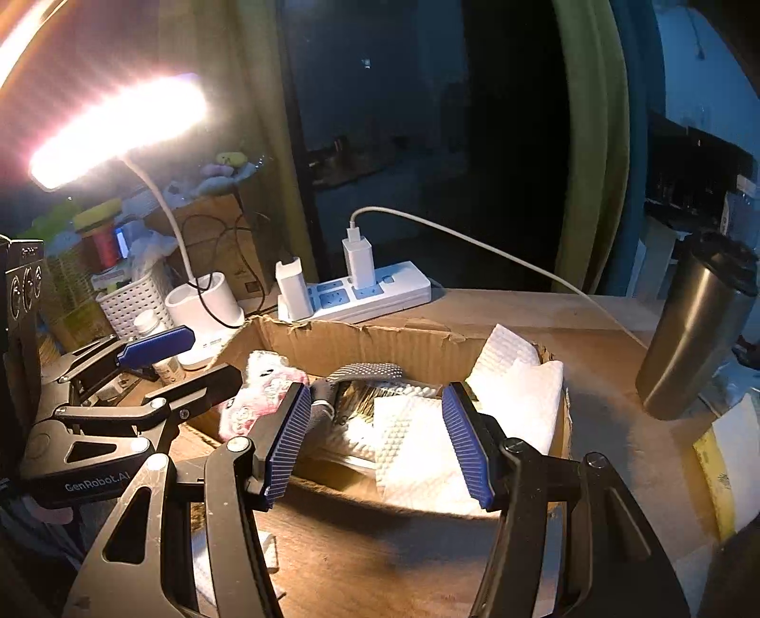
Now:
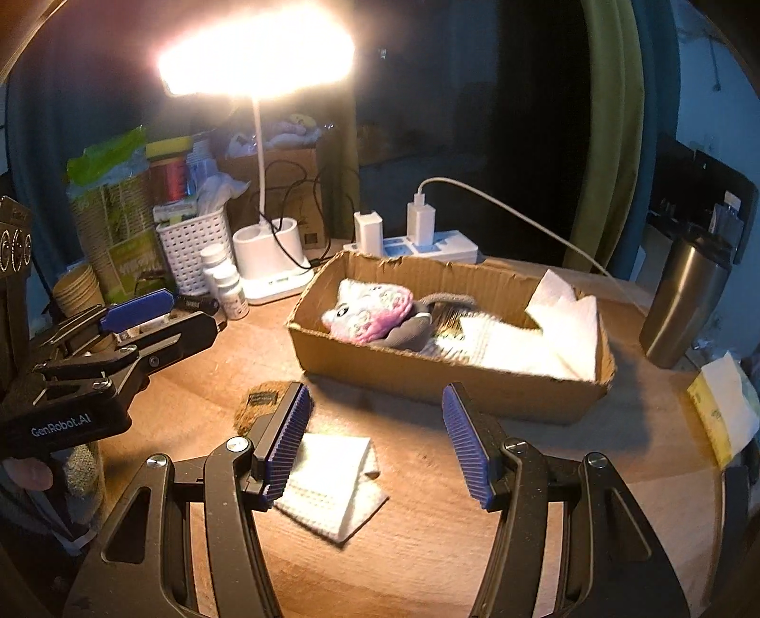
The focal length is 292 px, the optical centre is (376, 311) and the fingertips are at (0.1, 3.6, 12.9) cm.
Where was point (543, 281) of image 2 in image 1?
[491, 339]
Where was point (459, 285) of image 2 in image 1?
[382, 352]
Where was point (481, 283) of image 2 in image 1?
[408, 348]
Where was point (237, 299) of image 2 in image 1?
[168, 369]
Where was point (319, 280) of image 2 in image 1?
[224, 355]
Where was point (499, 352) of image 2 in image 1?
[418, 446]
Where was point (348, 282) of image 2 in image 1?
[257, 355]
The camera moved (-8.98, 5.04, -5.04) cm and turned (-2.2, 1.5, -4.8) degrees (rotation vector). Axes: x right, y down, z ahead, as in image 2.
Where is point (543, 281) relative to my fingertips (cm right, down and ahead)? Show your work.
In image 1: (491, 339)
Lens distortion: too large to triangulate
Depth: about 25.8 cm
Right of the camera: about 16.8 cm
Down from the camera: about -3.0 cm
From the fingertips = (right, down, depth) - fingertips = (16.8, -3.0, 25.8) - (0.1, 3.6, 12.9) = (16.7, -6.6, 12.9) cm
Would the fingertips close on that exact spot? no
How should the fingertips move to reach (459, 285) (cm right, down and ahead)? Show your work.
In image 1: (382, 352)
Lens distortion: small
Without the rotation = (382, 352) rotated by (2.2, -1.5, 4.8) degrees = (371, 341)
Parallax in x = 371 - 459 = -88 px
Pixels from centre = 371 - 376 = -5 px
Depth = (focal length * move right - pixels from centre * move ahead) / parallax = (292 * (-8.98) - (-5) * (-5.04)) / (-88) = (-2622.16 - 25.2) / (-88) = -2647.36 / (-88) = 30.1 cm
Right of the camera: about 8.9 cm
Down from the camera: about -2.7 cm
From the fingertips = (right, down, depth) - fingertips = (8.9, -2.7, 30.1) - (0.1, 3.6, 12.9) = (8.8, -6.3, 17.2) cm
Would the fingertips close on that exact spot? no
